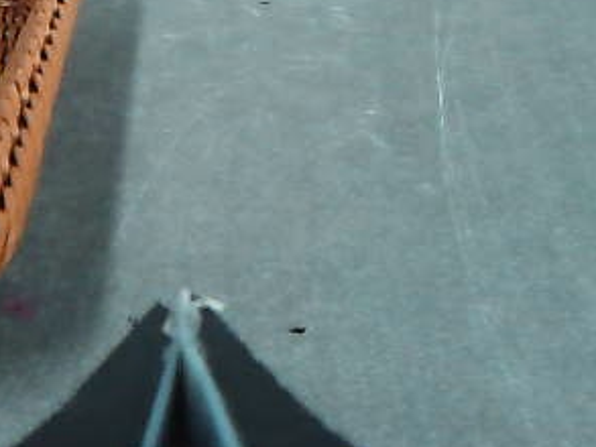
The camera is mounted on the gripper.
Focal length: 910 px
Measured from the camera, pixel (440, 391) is 11.5 in away.
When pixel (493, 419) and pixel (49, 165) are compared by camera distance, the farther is pixel (49, 165).
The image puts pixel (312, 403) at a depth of 11.0 in.
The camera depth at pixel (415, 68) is 18.0 in.
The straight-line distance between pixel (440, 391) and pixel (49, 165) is 6.6 in.
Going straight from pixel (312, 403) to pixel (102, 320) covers 2.8 in.
